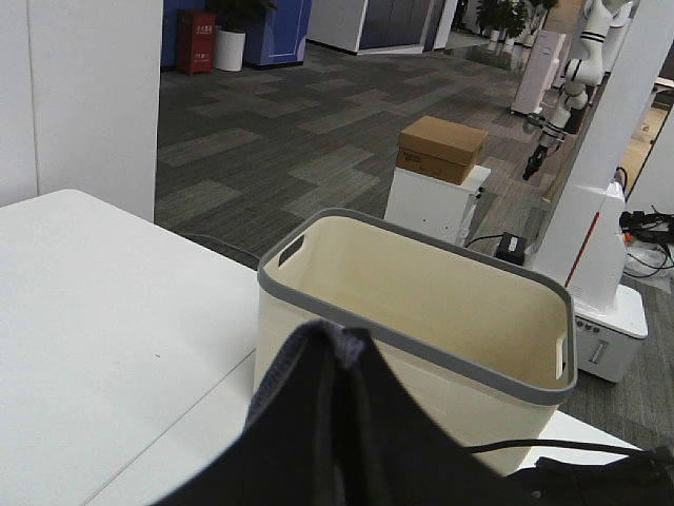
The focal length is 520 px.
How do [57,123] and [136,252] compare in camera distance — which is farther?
[57,123]

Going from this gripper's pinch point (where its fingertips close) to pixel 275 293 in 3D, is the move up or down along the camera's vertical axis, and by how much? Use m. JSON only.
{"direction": "down", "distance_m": 0.038}

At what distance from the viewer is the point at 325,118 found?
4.62 m

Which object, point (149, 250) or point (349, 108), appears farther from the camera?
point (349, 108)

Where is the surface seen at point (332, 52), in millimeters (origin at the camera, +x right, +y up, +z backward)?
(-39, 2591, -7612)

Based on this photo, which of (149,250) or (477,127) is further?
(477,127)

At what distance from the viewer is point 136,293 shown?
0.84 m

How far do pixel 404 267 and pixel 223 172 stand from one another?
101.21 inches

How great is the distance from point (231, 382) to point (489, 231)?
2.61 m

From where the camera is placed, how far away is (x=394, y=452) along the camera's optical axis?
7.0cm

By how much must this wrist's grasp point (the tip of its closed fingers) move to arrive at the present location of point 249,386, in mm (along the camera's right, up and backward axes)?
(-117, -181, -588)

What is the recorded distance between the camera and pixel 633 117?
5.944 ft

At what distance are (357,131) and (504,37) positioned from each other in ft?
12.68

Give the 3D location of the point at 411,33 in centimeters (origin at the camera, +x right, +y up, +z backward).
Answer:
(111.1, 286.0, -760.5)

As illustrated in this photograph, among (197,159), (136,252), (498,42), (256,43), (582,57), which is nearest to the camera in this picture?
(136,252)

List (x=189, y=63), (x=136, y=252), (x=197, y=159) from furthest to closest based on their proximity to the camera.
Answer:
(x=189, y=63) → (x=197, y=159) → (x=136, y=252)

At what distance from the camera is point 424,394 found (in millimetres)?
541

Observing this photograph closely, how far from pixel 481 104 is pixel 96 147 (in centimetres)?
564.0

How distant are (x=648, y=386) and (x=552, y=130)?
109.0 cm

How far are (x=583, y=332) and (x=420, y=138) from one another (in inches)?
38.31

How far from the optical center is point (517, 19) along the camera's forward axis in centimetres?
677.5

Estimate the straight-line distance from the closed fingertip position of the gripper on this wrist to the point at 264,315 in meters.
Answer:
0.48

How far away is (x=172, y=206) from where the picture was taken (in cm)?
267.7

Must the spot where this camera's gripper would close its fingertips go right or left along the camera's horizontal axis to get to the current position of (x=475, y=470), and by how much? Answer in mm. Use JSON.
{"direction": "right", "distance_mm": 18}

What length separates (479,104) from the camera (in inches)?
243.50

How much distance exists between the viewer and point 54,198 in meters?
1.06

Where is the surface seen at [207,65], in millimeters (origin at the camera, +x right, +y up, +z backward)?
(-1282, 1654, -5275)
